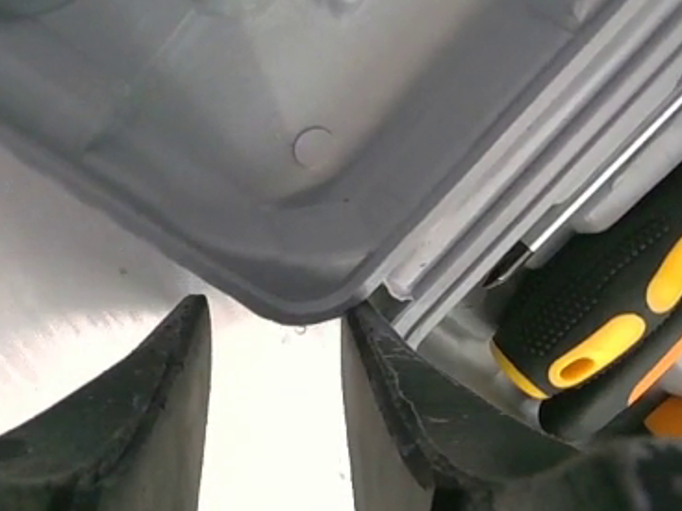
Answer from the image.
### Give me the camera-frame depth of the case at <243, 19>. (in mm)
126 mm

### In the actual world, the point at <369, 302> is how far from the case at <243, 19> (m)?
0.06 m

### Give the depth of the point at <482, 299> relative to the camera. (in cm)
16 cm

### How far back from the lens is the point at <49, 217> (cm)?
13 cm

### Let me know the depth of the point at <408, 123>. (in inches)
5 in

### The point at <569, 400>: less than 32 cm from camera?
Yes

